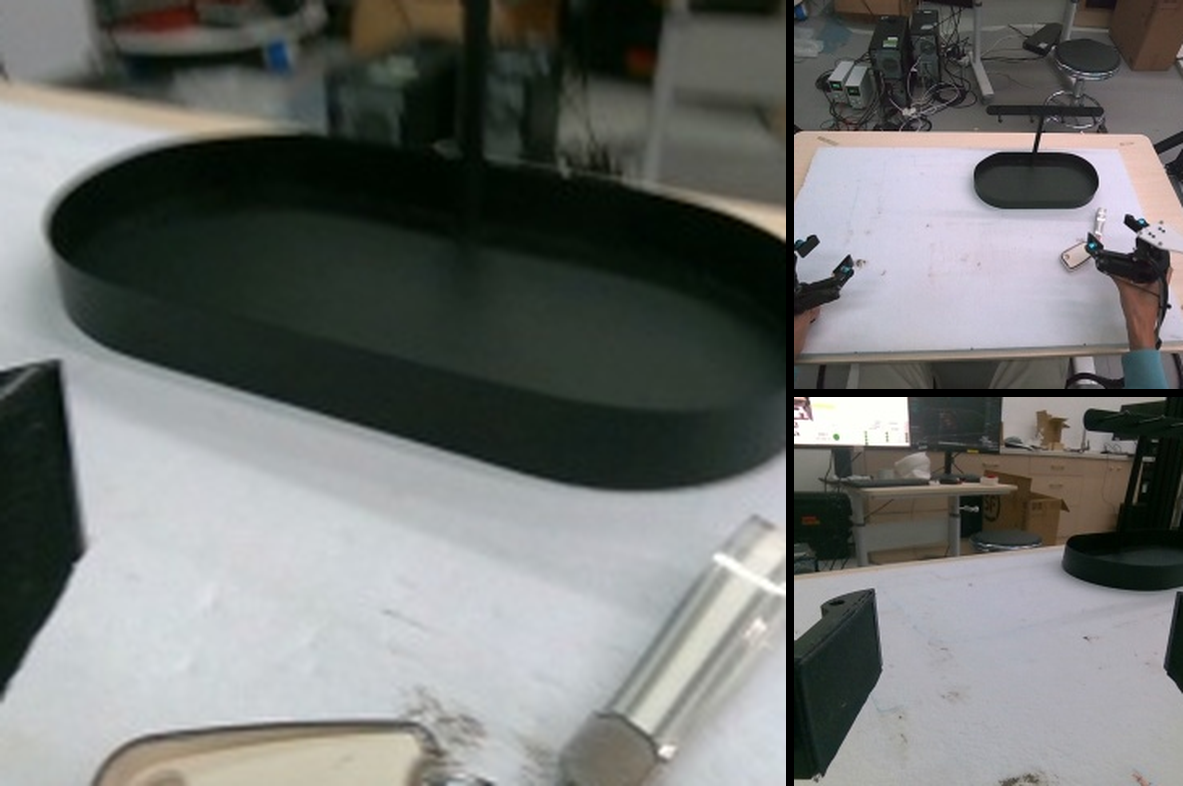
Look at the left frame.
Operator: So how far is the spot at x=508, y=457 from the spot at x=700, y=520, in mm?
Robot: About 56 millimetres, straight-line.
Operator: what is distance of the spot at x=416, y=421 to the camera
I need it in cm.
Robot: Roughly 27 centimetres.
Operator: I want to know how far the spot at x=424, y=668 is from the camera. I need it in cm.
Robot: That's 20 centimetres.
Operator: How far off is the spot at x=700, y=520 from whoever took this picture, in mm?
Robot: Its depth is about 247 millimetres.
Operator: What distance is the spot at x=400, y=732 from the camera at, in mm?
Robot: I'd say 167 millimetres.
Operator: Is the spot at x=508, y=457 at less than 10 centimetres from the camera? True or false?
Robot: false
